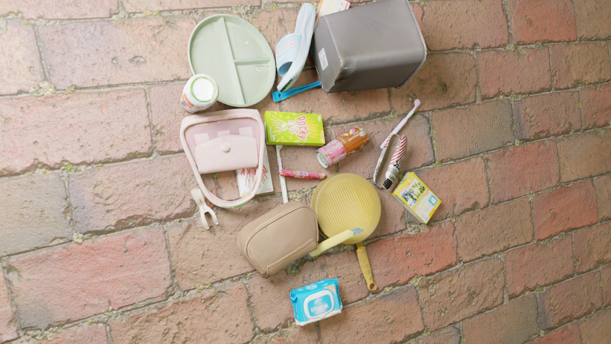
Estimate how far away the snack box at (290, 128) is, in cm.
113.8
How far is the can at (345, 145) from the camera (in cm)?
118.6
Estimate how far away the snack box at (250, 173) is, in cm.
110.8
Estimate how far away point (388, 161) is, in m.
1.213
